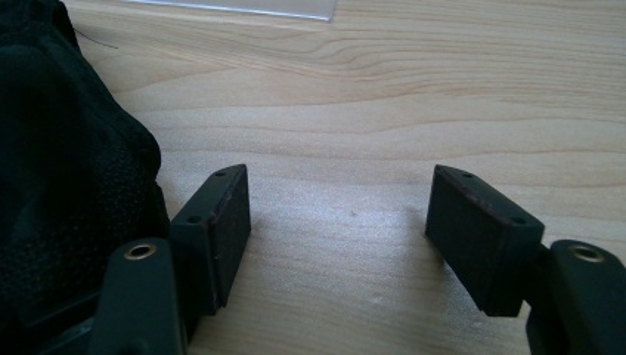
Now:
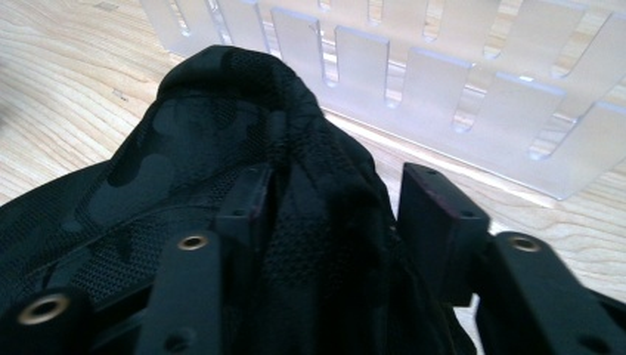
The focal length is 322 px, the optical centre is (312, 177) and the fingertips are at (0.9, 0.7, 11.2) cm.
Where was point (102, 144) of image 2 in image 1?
out of view
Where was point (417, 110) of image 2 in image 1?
out of view
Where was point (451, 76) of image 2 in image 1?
out of view
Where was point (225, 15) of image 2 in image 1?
out of view
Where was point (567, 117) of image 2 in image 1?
out of view
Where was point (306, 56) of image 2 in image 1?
out of view
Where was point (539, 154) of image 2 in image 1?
out of view
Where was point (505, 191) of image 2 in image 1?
[273, 27]
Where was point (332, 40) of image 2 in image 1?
out of view
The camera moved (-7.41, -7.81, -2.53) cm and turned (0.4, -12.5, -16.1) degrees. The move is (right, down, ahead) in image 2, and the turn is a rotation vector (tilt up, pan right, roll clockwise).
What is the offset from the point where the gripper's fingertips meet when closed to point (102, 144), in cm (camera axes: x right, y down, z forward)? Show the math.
In image 1: out of view, so can't triangulate
Estimated depth ≈ 21.6 cm
Right of the camera = (x − centre x) × depth / focal length = (102 − 312) × 21.6 / 322 = -14.1 cm
Down from the camera = (y − centre y) × depth / focal length = (144 − 177) × 21.6 / 322 = -2.2 cm
From the fingertips = (right, down, depth) − fingertips = (-14.1, -2.2, 21.6) − (0.9, 0.7, 11.2) = (-15.0, -2.9, 10.4) cm
Is that point where the fingertips would close? no
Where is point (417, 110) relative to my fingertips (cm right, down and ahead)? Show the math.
In image 1: out of view, so can't triangulate
Estimated depth ≈ 17.4 cm
Right of the camera = (x − centre x) × depth / focal length = (417 − 312) × 17.4 / 322 = 5.7 cm
Down from the camera = (y − centre y) × depth / focal length = (110 − 177) × 17.4 / 322 = -3.6 cm
From the fingertips = (right, down, depth) − fingertips = (5.7, -3.6, 17.4) − (0.9, 0.7, 11.2) = (4.8, -4.3, 6.2) cm
Is that point where the fingertips would close? no
